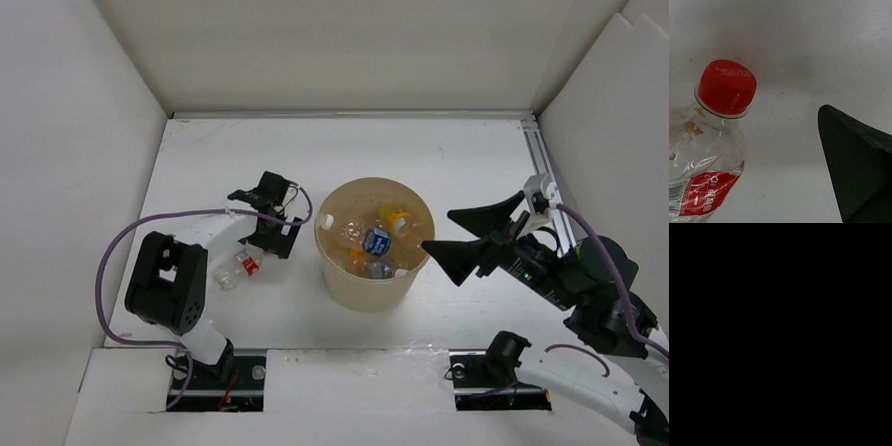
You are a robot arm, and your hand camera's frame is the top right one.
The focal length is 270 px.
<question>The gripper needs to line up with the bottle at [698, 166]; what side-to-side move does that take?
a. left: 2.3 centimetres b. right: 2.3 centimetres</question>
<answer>a. left: 2.3 centimetres</answer>
